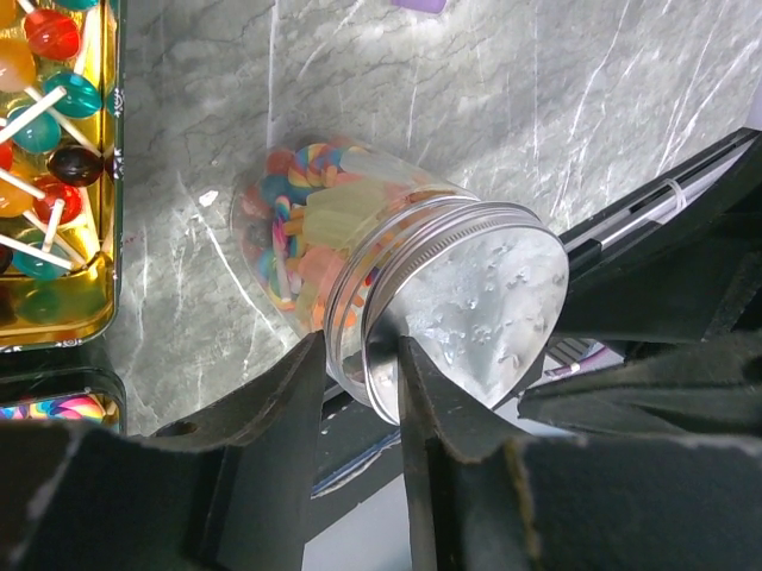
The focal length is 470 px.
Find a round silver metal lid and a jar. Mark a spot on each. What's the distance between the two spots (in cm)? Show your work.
Round silver metal lid: pixel (474, 288), depth ≈ 15.1 cm
Jar: pixel (369, 250), depth ≈ 14.3 cm
Gap across the image ≈ 3.6 cm
Depth gap = 15.1 − 14.3 = 0.8 cm
Distance = √(gap across the image² + depth gap²) = √(3.6² + 0.8²) = 3.7 cm
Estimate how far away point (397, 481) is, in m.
0.40
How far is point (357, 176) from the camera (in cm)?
16.8
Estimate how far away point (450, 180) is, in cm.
27.4
